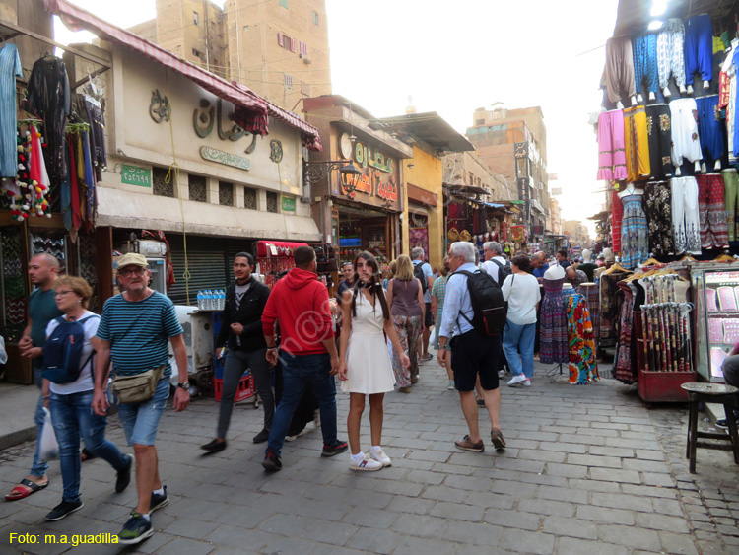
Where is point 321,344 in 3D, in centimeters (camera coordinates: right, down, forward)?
(-41, 58, 440)

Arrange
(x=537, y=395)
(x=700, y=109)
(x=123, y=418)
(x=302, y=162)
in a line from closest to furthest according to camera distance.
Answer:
1. (x=123, y=418)
2. (x=537, y=395)
3. (x=700, y=109)
4. (x=302, y=162)

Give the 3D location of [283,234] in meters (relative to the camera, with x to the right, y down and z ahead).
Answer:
(-2.32, -1.17, 13.67)

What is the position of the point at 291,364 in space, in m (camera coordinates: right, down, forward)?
(-0.68, 0.75, 4.40)

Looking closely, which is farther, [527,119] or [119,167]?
[527,119]

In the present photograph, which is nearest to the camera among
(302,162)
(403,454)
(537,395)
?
(403,454)

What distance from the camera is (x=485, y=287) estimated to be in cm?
471

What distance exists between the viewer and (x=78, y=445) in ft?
12.1

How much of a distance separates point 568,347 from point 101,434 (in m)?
6.25

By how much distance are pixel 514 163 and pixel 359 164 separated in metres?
43.3

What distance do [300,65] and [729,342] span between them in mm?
30651

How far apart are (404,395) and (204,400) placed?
2.79 meters

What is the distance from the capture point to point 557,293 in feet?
25.5

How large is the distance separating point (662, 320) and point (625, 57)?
16.1 feet

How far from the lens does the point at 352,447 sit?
14.3ft

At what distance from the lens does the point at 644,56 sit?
8.41m

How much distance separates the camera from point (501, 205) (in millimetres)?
26953

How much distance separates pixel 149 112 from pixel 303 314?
279 inches

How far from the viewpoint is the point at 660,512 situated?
342 cm

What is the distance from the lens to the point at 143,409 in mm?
3422

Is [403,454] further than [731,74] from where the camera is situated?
No

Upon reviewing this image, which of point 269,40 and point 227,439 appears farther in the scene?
point 269,40

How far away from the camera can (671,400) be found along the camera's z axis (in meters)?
5.98
